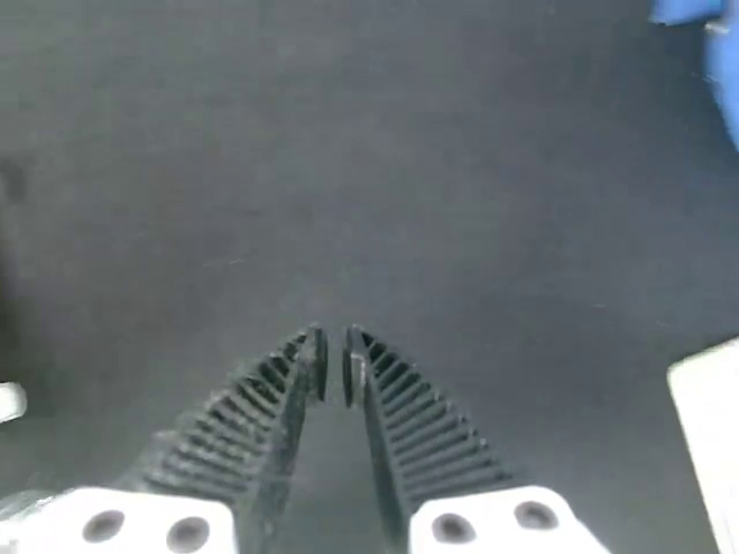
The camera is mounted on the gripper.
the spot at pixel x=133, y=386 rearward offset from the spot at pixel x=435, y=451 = 6.5 inches
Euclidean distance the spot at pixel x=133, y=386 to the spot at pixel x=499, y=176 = 7.9 inches
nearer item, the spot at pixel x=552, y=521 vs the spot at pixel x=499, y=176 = the spot at pixel x=552, y=521
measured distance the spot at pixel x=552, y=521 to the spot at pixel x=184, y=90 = 8.6 inches
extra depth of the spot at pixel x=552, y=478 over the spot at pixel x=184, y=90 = 1.7 inches
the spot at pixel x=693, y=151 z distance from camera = 9.3 inches
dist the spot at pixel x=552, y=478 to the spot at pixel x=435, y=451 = 8.3 inches
